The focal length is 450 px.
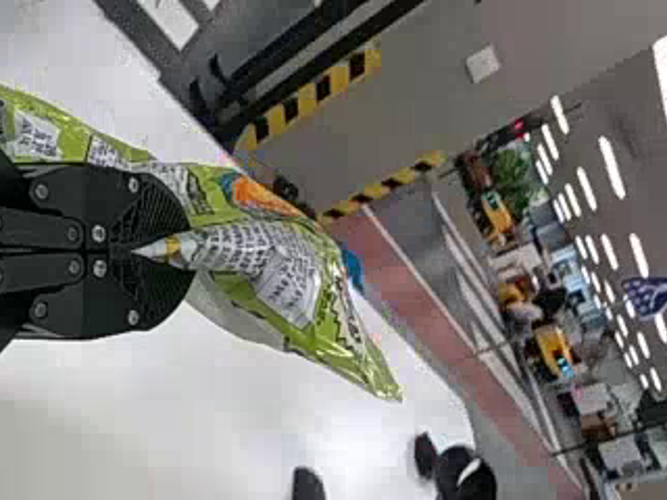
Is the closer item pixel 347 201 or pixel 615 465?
pixel 347 201

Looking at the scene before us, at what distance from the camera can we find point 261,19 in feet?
11.674

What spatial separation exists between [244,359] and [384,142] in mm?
1997

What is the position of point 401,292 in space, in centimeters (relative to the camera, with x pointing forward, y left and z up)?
(368.6, -54.7, -34.7)

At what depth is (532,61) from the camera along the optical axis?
206.3cm

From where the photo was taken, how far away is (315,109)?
7.231 feet

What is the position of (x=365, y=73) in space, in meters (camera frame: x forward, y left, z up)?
(2.088, -0.148, 0.816)

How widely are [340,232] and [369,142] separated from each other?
751 millimetres

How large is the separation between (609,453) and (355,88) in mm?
11006

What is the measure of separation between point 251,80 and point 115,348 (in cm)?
199.2

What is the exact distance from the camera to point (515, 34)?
2.004 meters

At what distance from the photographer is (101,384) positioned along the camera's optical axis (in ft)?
1.083

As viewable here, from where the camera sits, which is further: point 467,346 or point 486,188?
point 486,188

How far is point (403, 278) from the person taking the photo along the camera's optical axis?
3.558m

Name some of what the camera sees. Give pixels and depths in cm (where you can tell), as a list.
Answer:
- green snack bag (313, 338)
- blue-and-white sign (651, 296): 406.5 cm

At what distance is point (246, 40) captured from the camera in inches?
120.48

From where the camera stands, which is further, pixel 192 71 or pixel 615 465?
pixel 615 465

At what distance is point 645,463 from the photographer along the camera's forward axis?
9.849 m
